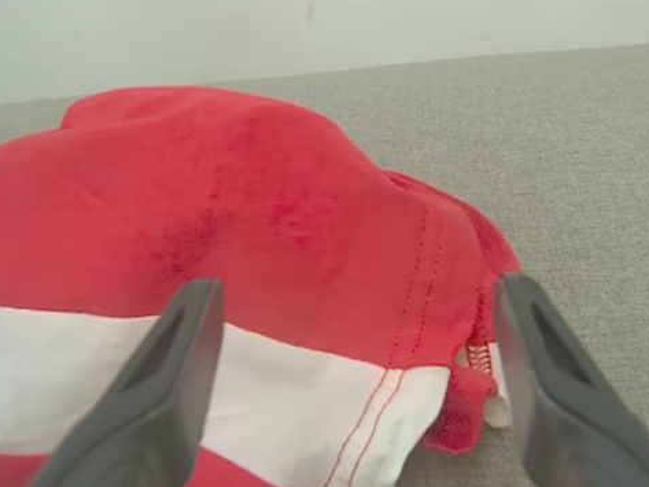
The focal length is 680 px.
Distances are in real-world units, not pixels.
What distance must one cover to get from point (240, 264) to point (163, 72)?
0.547 m

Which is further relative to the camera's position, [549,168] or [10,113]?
[10,113]

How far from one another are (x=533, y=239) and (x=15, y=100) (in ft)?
2.063

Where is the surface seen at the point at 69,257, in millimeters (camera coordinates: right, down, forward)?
(-70, 4, 193)

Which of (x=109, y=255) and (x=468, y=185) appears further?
(x=468, y=185)

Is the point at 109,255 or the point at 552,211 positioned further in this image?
the point at 552,211

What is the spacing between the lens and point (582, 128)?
0.325 m

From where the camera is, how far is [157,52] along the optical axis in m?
0.678

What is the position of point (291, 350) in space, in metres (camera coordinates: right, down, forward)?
(-0.008, 0.029, 0.185)

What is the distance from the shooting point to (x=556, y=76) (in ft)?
1.311

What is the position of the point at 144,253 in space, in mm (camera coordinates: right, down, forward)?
(-47, 3, 186)

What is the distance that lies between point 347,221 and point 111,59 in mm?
573

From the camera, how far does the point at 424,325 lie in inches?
6.97

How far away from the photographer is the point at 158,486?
0.286 ft

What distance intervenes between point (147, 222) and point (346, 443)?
7.9 cm

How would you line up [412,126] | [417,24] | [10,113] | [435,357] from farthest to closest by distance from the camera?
[417,24]
[10,113]
[412,126]
[435,357]

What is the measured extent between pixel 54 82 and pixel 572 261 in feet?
2.003

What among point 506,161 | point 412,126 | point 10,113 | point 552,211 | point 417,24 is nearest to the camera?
point 552,211

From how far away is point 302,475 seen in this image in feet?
0.554

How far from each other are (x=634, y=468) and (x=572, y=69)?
380 mm

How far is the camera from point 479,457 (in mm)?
187

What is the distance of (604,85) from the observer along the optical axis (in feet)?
1.217

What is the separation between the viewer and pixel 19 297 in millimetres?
196
